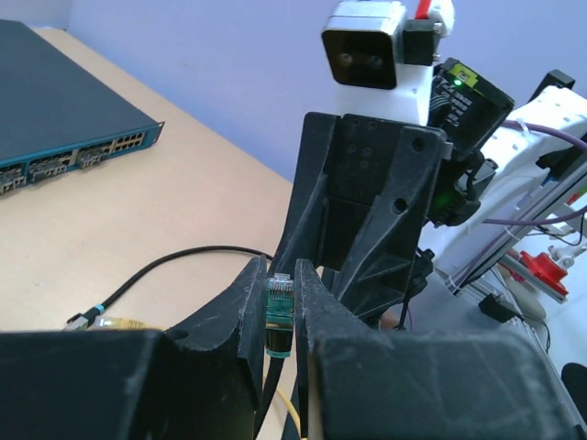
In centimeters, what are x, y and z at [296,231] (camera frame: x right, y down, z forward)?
(0.0, 0.3, 19.6)

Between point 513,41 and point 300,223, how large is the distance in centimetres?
65.0

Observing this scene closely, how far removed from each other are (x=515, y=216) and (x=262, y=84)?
1.916 ft

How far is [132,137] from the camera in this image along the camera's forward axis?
0.536 m

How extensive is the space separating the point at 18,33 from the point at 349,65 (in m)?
0.610

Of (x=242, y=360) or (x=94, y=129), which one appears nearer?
(x=242, y=360)

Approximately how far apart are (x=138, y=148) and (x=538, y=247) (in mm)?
1452

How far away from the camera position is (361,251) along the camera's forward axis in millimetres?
183

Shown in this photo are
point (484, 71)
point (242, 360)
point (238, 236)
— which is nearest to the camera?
point (242, 360)

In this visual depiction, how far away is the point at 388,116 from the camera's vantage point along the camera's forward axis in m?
0.212

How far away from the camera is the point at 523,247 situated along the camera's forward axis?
1379 millimetres

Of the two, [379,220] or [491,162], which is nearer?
[379,220]

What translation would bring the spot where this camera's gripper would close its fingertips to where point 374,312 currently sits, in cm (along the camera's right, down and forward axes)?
(5.1, 3.4, 5.7)

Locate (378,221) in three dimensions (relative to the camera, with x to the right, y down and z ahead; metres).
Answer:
(0.043, -0.002, 0.188)

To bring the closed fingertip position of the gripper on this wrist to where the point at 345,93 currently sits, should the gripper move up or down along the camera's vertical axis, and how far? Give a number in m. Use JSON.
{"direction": "up", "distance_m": 0.097}

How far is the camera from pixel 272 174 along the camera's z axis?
0.783 m

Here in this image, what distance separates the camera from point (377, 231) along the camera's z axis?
0.186 meters

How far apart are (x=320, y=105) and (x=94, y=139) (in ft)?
1.426

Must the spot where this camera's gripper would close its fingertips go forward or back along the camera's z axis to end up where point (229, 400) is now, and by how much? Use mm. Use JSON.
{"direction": "back", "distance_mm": 83}

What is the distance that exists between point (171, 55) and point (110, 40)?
13.8cm

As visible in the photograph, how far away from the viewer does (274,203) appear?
2.258 ft

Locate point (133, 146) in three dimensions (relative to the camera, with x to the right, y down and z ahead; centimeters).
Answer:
(-25.2, -12.2, 55.3)

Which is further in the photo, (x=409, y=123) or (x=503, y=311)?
(x=503, y=311)

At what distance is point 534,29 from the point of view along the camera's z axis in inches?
23.90

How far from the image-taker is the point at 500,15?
23.86 inches

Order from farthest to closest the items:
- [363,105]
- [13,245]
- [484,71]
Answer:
[484,71] → [13,245] → [363,105]

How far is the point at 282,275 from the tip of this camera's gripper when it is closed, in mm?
5
